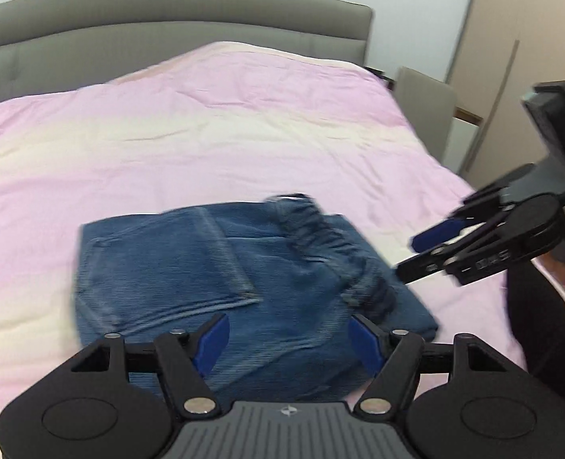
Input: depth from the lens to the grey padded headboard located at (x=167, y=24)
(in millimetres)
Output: That's 856 mm.
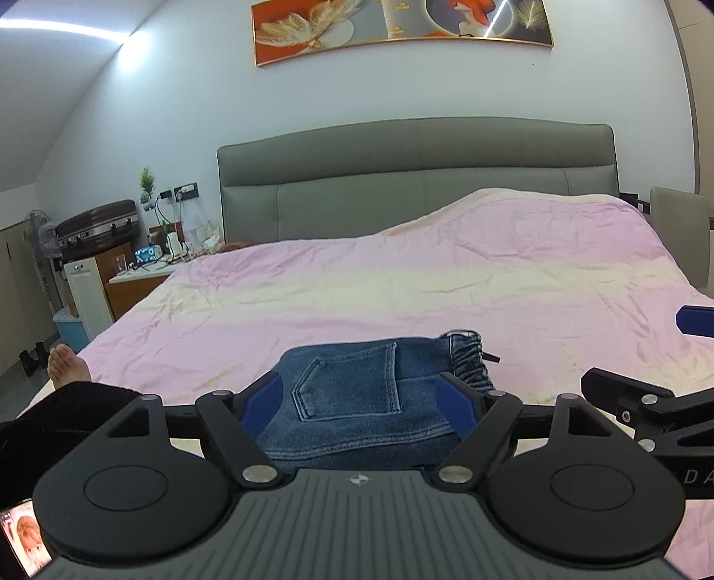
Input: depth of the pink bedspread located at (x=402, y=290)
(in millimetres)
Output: That's 741 mm.
